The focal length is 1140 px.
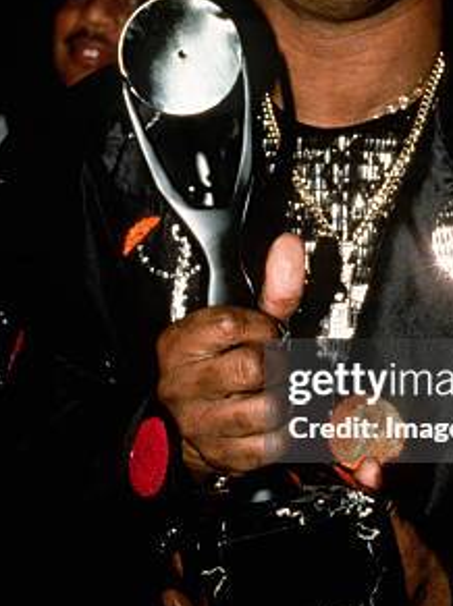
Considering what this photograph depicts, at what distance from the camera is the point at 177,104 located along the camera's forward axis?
3.36 ft

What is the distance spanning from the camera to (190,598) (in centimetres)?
110

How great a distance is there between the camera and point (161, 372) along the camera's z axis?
106 centimetres

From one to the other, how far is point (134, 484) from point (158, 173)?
12.5 inches

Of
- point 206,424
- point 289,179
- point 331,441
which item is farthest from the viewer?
point 289,179

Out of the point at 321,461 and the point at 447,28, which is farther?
the point at 447,28

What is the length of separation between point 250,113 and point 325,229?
1.20 feet

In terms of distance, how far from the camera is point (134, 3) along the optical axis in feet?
8.51

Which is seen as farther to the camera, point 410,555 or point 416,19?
point 416,19

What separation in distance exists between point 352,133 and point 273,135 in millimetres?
100

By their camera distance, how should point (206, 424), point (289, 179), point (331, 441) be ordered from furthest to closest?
point (289, 179), point (331, 441), point (206, 424)

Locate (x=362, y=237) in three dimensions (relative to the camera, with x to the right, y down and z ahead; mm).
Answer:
(165, -79, 1371)

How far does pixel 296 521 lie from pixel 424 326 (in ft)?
1.26

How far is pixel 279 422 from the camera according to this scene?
962mm

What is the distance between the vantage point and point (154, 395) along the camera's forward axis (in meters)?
1.10

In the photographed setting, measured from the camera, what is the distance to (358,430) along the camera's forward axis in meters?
1.22

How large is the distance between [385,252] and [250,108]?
0.36m

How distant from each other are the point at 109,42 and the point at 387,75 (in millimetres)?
1262

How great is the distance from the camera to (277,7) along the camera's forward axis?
145 cm

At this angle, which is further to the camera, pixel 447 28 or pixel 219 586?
pixel 447 28

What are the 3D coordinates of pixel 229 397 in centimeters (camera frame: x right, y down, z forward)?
(0, 8, 98)

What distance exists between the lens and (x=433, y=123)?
1.39m

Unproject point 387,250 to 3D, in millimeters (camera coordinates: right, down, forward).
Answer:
(190, -62, 1334)
